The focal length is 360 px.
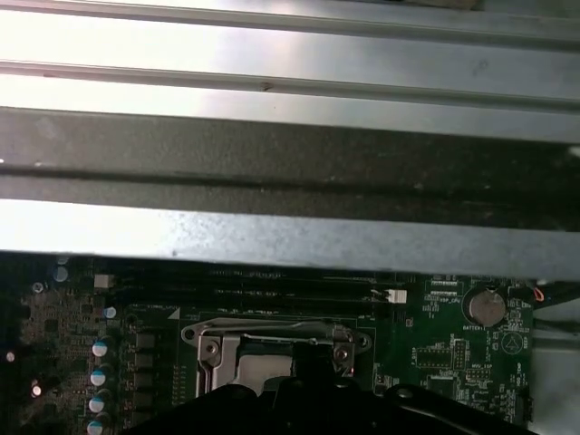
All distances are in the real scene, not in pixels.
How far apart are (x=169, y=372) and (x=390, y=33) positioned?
0.240 meters

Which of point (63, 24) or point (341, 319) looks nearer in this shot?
point (341, 319)

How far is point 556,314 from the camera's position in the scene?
0.707ft

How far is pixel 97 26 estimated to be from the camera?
220 millimetres

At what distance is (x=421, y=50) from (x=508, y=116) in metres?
0.070

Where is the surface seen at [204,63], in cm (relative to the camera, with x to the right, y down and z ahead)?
(-5.2, -9.8, 22.1)

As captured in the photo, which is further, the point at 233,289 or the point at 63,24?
the point at 63,24

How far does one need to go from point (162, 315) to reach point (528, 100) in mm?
258

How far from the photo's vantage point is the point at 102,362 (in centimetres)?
19.1

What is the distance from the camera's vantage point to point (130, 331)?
0.192 m

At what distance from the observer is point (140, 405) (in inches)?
7.37

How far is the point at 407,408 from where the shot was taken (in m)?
0.101

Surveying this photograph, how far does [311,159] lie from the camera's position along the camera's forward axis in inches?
1.81

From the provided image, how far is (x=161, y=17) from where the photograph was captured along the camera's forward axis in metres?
0.221

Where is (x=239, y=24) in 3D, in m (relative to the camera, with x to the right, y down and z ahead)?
(-0.030, -0.122, 0.222)

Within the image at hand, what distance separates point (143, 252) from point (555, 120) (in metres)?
0.270

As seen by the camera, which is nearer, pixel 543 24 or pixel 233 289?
pixel 233 289
